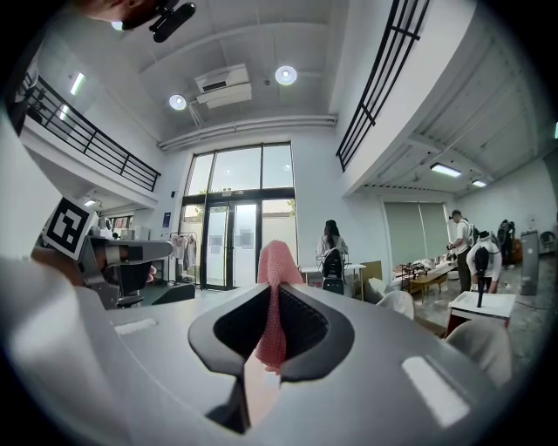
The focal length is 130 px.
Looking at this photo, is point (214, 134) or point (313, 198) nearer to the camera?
point (313, 198)

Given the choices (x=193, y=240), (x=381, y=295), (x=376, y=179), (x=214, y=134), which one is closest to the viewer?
(x=381, y=295)

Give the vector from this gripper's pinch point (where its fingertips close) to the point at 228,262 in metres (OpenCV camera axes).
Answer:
(-1.181, 1.035, 2.995)

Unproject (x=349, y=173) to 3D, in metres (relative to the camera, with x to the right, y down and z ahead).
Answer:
(1.492, -0.932, 2.451)

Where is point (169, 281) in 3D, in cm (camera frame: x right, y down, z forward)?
(-290.9, 171.3, 281.7)

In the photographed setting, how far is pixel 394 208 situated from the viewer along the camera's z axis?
280.8 centimetres

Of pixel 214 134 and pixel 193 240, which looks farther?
pixel 214 134

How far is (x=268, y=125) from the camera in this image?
3308 mm

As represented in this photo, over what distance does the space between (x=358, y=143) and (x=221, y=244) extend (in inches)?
152.86

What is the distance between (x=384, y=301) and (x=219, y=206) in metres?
3.733

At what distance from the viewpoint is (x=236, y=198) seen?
3418mm

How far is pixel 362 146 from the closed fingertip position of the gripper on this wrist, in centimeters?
262.2

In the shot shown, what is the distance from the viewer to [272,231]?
3.214 meters

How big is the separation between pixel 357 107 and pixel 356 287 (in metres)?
3.500

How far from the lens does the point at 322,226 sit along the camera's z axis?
9.360 ft

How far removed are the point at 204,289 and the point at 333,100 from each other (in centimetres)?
591.7

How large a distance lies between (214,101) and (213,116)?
1.122 m

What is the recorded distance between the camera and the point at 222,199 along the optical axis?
3452 mm

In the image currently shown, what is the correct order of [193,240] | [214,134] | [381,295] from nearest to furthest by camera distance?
[381,295] < [193,240] < [214,134]

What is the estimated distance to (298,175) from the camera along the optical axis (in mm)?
3219

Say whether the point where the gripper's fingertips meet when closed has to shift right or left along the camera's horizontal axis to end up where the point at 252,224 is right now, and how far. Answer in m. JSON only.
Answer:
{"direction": "left", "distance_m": 0.601}

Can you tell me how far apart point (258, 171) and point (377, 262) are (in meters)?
3.797

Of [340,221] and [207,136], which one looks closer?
[340,221]

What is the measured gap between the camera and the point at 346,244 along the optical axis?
2.687m

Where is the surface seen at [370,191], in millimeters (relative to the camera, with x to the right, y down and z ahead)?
(2335, -695, 2874)

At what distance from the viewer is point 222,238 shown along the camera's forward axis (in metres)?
3.260

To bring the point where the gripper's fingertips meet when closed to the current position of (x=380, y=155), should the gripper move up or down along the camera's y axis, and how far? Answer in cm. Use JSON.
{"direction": "up", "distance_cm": 95.4}
